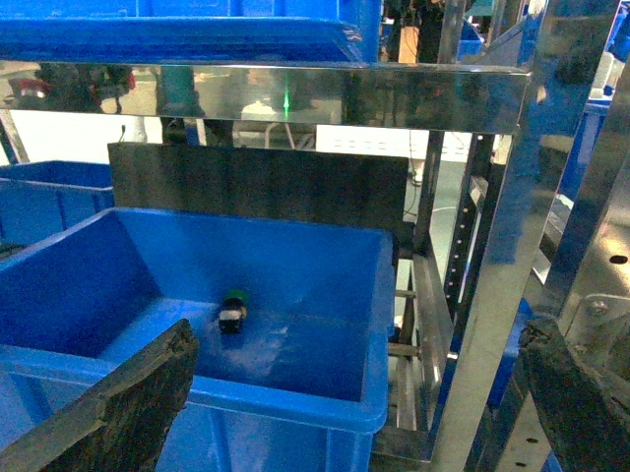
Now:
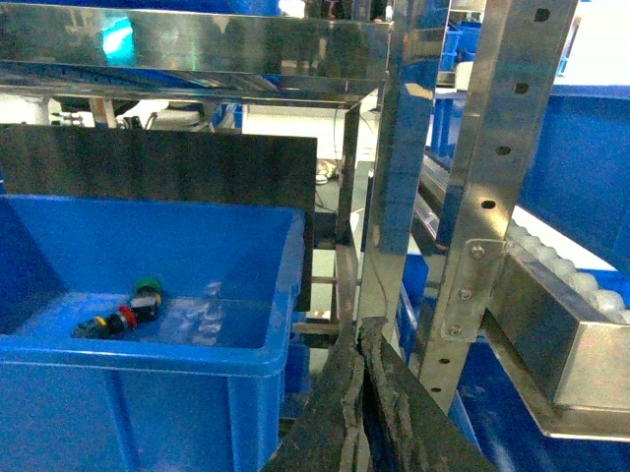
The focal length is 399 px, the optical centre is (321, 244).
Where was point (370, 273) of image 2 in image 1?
[473, 322]
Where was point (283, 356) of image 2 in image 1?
[385, 413]
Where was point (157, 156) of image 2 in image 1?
[249, 175]
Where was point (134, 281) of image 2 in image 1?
[222, 292]
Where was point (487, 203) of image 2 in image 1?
[617, 257]
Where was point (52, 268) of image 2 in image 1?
[151, 275]
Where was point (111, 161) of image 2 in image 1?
[207, 179]
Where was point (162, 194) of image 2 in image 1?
[252, 211]
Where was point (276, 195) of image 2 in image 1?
[363, 216]
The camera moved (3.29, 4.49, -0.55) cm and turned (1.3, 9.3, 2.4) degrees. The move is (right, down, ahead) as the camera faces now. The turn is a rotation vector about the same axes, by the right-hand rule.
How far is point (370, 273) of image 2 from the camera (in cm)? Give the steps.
In image 1: (473, 322)
Lens distortion: small
Corrected for the turn = (473, 322) rotated by (-1.3, -9.3, -2.4) degrees = (406, 323)
Disparity in y = 323 - 273 = 50 px
Pixels from centre = 323 - 244 = 79 px
Depth = (focal length * move down - pixels from centre * move ahead) / disparity = (399 * 4.49 - 79 * (-0.55)) / 50 = (1791.51 - (-43.45)) / 50 = 1834.96 / 50 = 36.7 cm
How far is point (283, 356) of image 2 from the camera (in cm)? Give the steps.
In image 1: (385, 413)
Lens distortion: small
Corrected for the turn = (385, 413) rotated by (-1.3, -9.3, -2.4) degrees = (327, 420)
Disparity in y = 420 - 356 = 64 px
Pixels from centre = 420 - 244 = 176 px
Depth = (focal length * move down - pixels from centre * move ahead) / disparity = (399 * 4.49 - 176 * (-0.55)) / 64 = (1791.51 - (-96.8)) / 64 = 1888.31 / 64 = 29.5 cm
